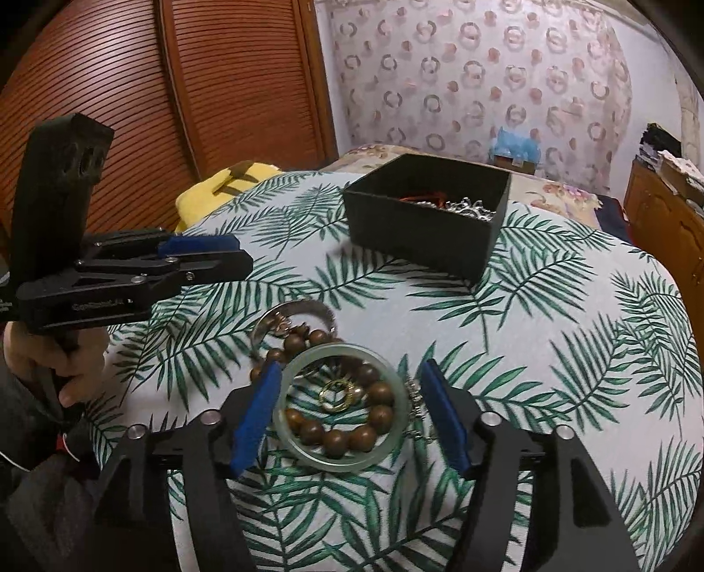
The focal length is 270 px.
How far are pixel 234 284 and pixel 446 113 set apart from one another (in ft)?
6.727

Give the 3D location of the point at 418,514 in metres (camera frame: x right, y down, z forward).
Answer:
(0.032, 0.104, 0.096)

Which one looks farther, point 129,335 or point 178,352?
point 129,335

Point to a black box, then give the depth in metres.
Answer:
(422, 237), 0.200 metres

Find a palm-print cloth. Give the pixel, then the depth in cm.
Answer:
(550,317), 16.2 cm

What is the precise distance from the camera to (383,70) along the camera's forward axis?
1.519m

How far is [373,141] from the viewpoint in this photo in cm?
201.7

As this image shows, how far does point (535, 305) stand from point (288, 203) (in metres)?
0.321

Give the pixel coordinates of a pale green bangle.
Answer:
(340, 407)

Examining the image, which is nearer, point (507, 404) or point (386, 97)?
point (507, 404)

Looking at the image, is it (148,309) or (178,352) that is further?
(178,352)

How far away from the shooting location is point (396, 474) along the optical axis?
0.372 ft

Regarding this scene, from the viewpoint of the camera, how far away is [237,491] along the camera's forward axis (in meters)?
0.111

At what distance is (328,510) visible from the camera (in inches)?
4.06

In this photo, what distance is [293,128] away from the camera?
1.069 m

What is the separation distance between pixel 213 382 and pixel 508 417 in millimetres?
189

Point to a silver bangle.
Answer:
(293, 319)

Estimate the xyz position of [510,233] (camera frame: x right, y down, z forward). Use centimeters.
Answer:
(16.4, -6.5, 23.9)

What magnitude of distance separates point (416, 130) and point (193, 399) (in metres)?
2.213

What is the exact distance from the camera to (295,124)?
1.065 meters

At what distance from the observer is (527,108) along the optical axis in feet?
4.029
